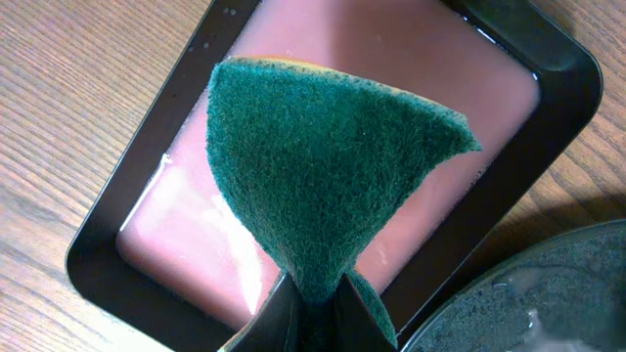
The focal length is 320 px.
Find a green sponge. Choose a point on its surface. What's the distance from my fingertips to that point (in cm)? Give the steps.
Where the fingertips would meet: at (312, 288), depth ≈ 9.5 cm
Green sponge: at (323, 167), depth ≈ 7.7 cm
Forward = object depth - fingertip depth = 7.7 - 9.5 = -1.8 cm
Right of the fingertips ≈ 0.3 cm
Down from the fingertips ≈ -3.6 cm
Total distance = √(forward² + right² + down²) = √((-1.8)² + 0.3² + (-3.6)²) = 4.0 cm
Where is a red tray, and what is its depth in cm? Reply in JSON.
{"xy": [392, 59], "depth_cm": 19.2}
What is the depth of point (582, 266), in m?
0.216
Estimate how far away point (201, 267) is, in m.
0.224
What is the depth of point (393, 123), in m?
0.076
